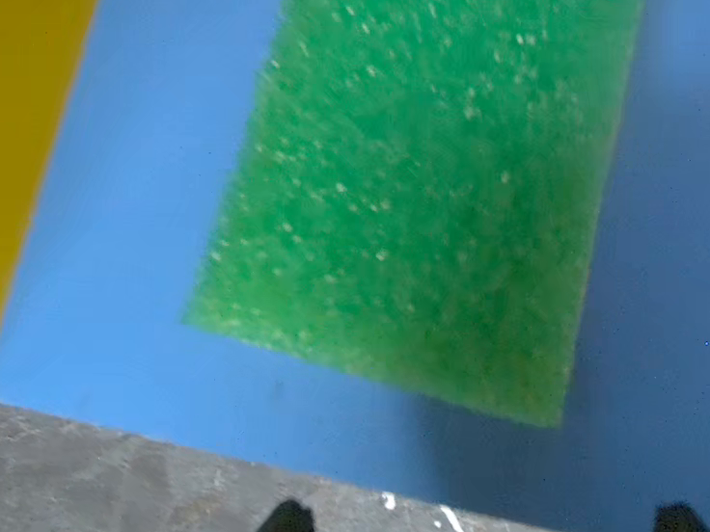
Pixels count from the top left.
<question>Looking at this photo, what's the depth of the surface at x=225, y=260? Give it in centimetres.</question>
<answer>12.6cm</answer>
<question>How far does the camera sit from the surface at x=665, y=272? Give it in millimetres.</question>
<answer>118mm</answer>
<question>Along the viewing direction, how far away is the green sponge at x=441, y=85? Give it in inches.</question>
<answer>4.5in</answer>
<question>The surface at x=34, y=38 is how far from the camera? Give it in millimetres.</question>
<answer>149mm</answer>
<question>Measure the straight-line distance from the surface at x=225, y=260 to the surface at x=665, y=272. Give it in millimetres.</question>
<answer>82mm</answer>
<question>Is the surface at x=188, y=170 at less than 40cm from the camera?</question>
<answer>yep</answer>
